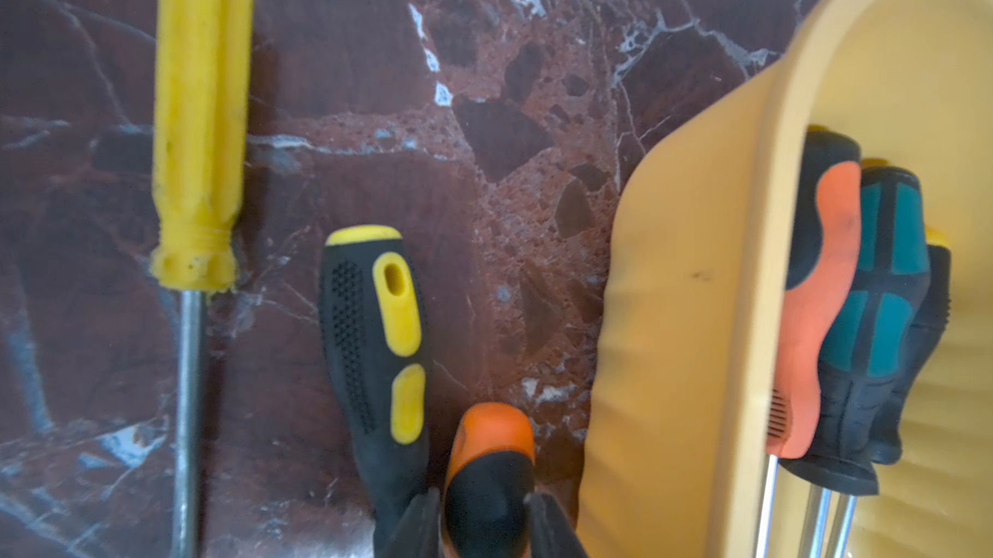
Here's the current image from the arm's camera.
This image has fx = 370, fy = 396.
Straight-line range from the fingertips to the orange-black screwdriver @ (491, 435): 19 mm.
